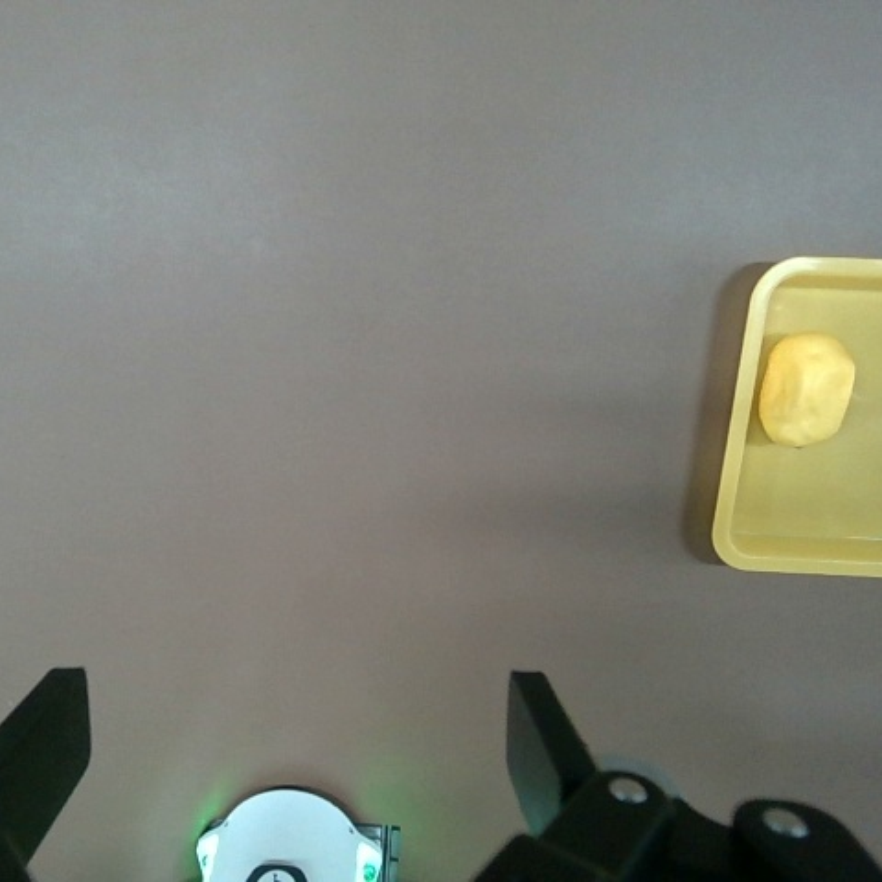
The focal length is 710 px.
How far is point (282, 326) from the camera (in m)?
0.604
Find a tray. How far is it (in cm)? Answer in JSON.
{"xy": [827, 535], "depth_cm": 61.8}
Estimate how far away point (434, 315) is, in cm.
59.5
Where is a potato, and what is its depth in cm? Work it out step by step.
Location: (807, 388)
Opposite edges: (790, 445), (821, 335)
Size in the image = √((821 - 790)² + (445 - 335)²) = 114 px
Real size ≈ 8.8 cm
Depth = focal length × real size / size in the image = 710 × 8.8 / 114 = 54.8 cm
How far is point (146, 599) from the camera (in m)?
0.670
